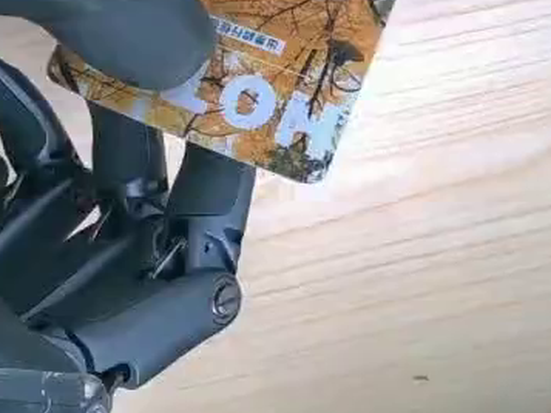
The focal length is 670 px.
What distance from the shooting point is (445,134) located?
24.2 cm

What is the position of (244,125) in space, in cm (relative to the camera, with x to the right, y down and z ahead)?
(-0.7, -1.7, 13.6)

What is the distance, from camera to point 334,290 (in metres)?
0.268

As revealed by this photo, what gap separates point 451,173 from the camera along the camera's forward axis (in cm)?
25.2

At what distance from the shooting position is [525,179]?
26.1 cm

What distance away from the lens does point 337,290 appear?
0.880 feet

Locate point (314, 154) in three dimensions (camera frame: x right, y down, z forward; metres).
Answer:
(0.007, -0.011, 0.137)

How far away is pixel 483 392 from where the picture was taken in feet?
1.047

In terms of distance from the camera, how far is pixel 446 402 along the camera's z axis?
1.043 feet

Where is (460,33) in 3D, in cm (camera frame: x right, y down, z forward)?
(6.0, -5.7, 22.3)

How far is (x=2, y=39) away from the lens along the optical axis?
18.8cm

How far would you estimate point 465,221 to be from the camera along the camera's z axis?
0.868ft
